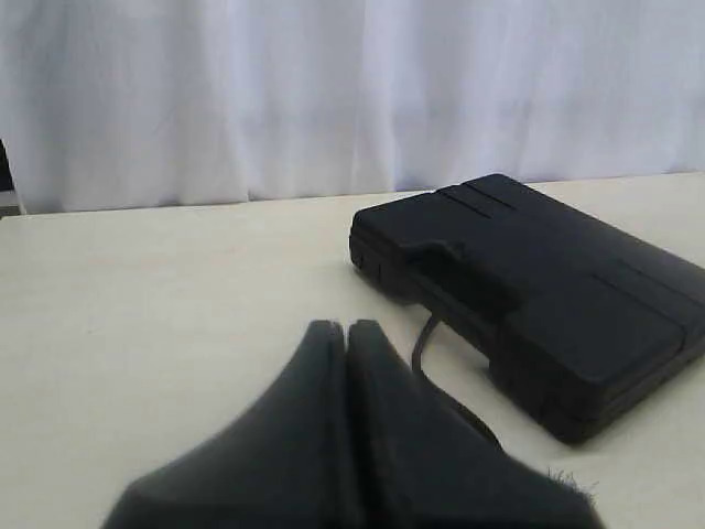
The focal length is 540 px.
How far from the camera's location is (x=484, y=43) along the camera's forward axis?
0.679 meters

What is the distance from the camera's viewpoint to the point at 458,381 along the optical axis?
419mm

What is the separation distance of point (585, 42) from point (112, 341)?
0.657 metres

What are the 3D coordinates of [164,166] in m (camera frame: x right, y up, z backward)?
(-0.224, 0.088, -0.656)

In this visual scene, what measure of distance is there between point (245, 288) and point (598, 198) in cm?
50.5

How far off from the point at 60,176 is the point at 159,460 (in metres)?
0.417

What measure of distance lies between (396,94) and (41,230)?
44.9 centimetres

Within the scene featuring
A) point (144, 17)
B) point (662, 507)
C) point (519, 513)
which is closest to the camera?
point (519, 513)

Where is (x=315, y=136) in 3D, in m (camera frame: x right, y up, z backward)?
(-0.044, 0.132, -0.687)

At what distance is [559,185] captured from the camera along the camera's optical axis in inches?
31.18

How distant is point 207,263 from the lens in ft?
1.856

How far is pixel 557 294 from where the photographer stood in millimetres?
417

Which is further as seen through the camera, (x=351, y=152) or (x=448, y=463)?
(x=351, y=152)

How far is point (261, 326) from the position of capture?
47.4 centimetres

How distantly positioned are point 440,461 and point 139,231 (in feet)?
2.022

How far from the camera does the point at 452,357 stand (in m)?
0.444

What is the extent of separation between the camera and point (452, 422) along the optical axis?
76 millimetres

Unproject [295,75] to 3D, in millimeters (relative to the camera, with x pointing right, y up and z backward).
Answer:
(-65, 194, -641)

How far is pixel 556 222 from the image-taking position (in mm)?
528

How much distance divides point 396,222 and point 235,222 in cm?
23.2

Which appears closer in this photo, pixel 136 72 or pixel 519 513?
pixel 519 513

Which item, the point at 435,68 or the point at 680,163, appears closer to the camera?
the point at 435,68

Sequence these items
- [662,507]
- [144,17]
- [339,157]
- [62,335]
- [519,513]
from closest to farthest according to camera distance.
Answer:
[519,513] → [662,507] → [62,335] → [144,17] → [339,157]
